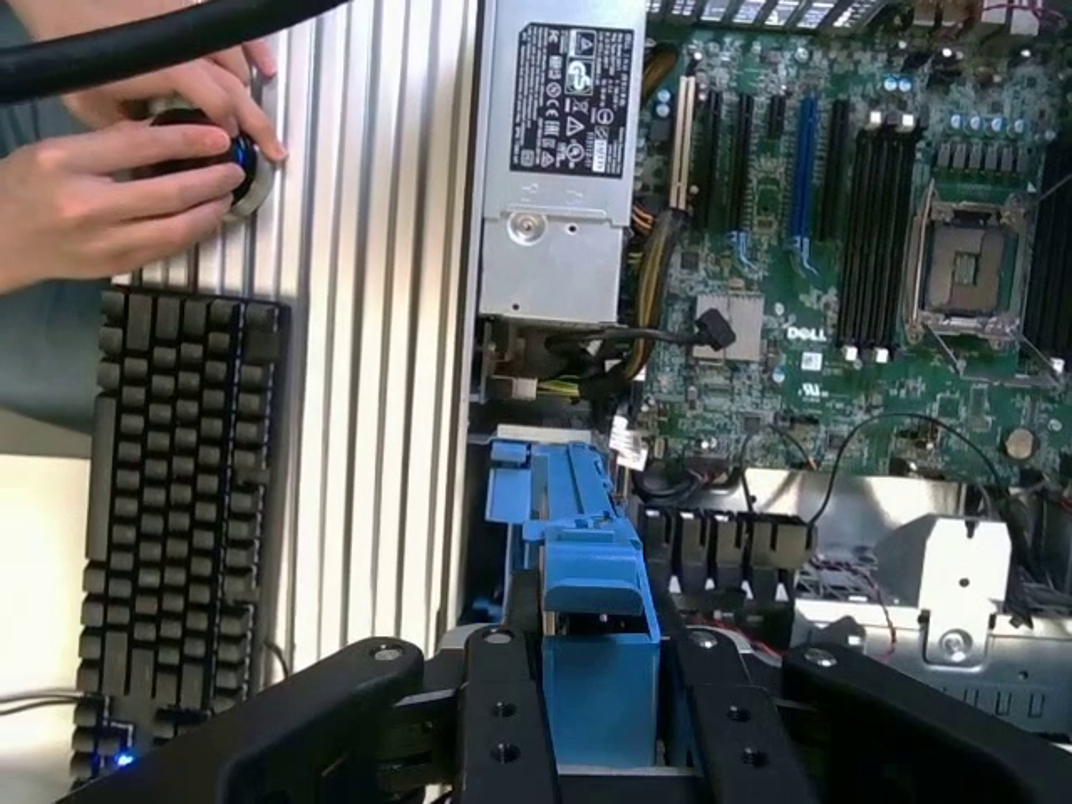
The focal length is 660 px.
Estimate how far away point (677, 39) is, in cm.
42.9
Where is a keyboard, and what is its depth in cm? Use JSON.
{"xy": [191, 364], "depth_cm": 44.0}
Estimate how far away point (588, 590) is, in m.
0.115
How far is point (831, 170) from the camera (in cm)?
42.8
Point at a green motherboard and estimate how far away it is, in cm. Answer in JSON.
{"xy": [794, 201], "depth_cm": 42.9}
